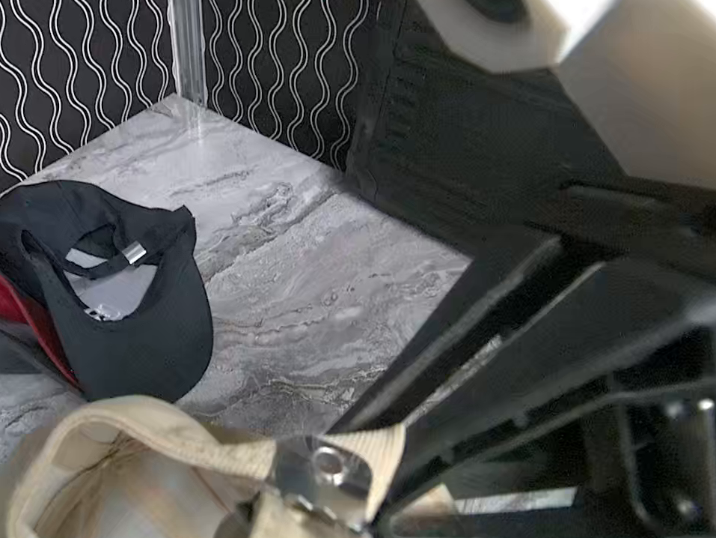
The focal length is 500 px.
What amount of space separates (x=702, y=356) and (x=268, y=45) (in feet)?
2.41

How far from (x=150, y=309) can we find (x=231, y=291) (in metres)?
0.12

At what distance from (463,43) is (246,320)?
43.6 centimetres

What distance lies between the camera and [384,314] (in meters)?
0.56

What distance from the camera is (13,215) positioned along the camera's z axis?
0.40m

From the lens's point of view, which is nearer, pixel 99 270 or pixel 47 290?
pixel 47 290

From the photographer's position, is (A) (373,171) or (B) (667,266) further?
(A) (373,171)

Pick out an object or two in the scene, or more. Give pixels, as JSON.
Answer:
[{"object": "round eyelet", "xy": [323, 471]}]

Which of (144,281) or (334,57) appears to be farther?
(334,57)

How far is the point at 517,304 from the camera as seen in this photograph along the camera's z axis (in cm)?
13.4

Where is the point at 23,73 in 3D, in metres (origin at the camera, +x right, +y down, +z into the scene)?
(-0.420, -0.234, 0.574)

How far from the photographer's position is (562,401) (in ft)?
0.36

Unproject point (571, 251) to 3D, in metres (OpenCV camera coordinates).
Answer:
(0.049, -0.003, 0.139)

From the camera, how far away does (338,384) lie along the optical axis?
485 millimetres

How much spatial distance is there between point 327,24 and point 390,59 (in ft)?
0.55

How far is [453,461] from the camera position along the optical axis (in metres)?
0.11

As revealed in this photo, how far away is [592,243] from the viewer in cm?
13.3

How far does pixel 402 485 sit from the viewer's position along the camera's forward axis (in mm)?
110
